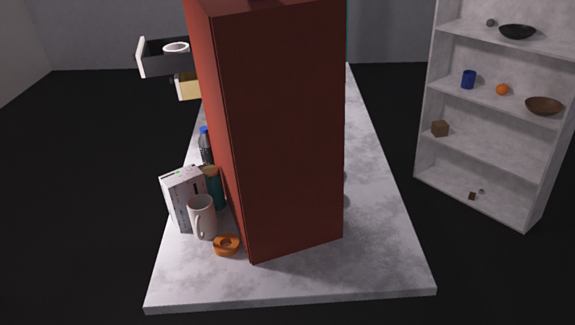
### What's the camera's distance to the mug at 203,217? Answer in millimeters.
Roughly 1083 millimetres.

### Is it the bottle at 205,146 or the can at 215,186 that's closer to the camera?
The can.

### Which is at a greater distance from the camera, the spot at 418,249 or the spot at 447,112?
The spot at 447,112.

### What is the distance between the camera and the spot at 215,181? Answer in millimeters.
Roughly 1159 millimetres.

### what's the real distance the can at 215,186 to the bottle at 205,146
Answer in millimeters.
Roughly 221 millimetres.

